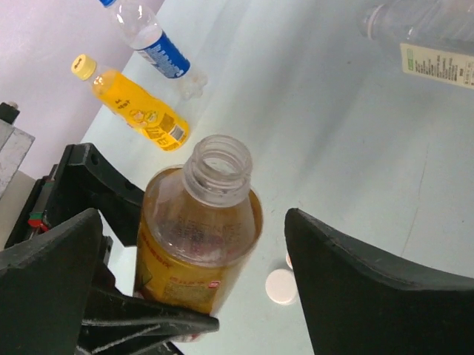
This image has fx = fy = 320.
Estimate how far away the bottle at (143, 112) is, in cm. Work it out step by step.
True size ≈ 21.2 cm
Opposite edges: (74, 62), (184, 141)
Apparent size = √((184 - 74)² + (141 - 62)²) = 135 px
Depth = focal length × true size / apparent size = 320 × 21.2 / 135 = 50.3 cm
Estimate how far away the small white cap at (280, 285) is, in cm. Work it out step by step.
True size ≈ 3.9 cm
Opposite edges: (278, 269), (284, 305)
Apparent size = √((284 - 278)² + (305 - 269)²) = 36 px
Depth = focal length × true size / apparent size = 320 × 3.9 / 36 = 34.7 cm
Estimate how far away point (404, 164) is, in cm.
35.2
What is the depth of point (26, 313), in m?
0.085
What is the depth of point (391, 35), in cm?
35.8
